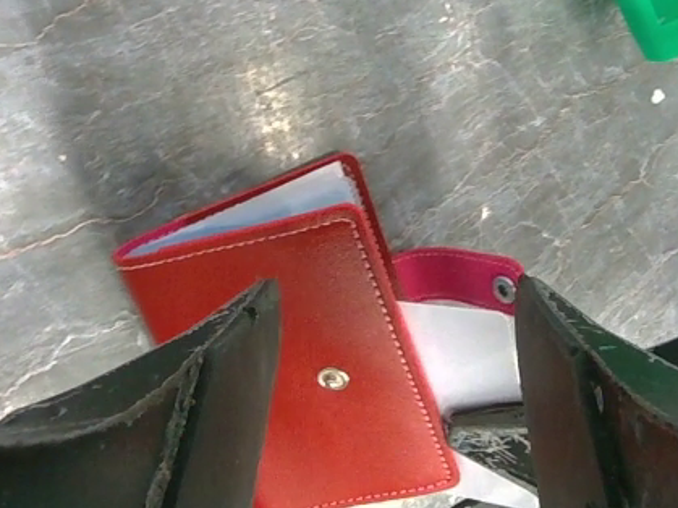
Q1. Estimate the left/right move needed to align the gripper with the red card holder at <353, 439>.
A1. Close to 0.013m left.

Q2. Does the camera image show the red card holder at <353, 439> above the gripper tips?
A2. No.

